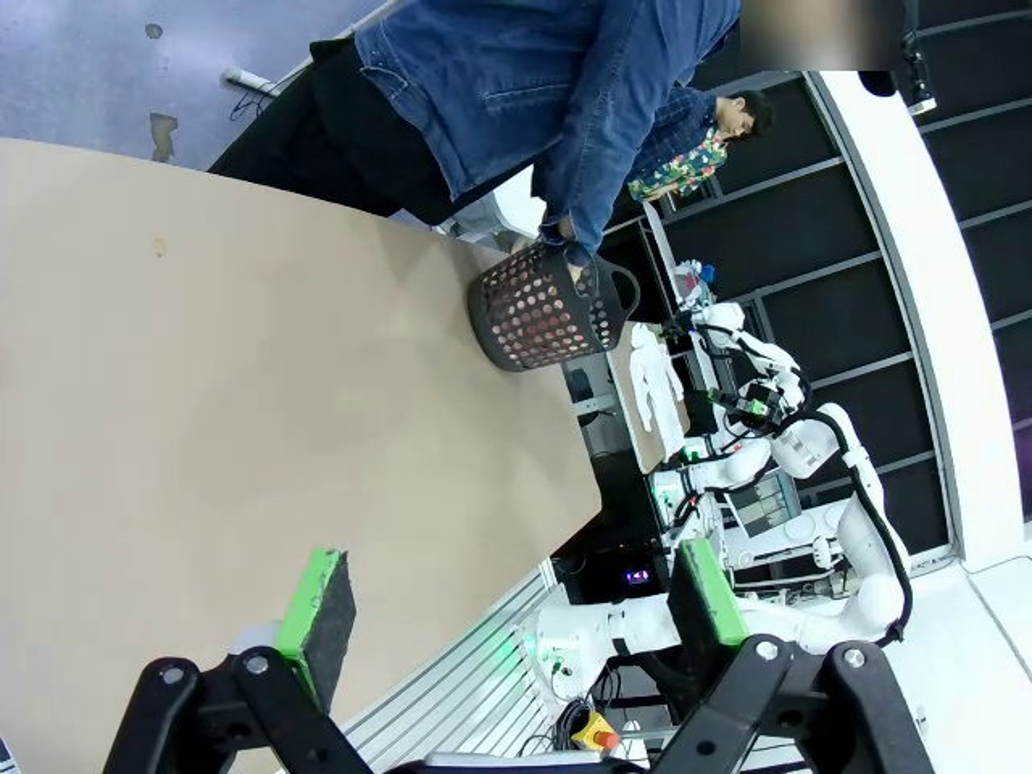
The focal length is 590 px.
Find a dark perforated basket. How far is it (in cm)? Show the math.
Position in the image: (536, 321)
Edge pixels: (540, 244), (568, 358)
Span in pixels = √((568 − 540)² + (358 − 244)²) = 117 px
Actual span ≈ 20.0 cm
Distance from the camera = focal length × actual span ÷ span in pixels = 590 × 20.0 ÷ 117 = 100.9 cm
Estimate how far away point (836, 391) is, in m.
3.922
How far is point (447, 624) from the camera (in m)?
0.703
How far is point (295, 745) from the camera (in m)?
0.080
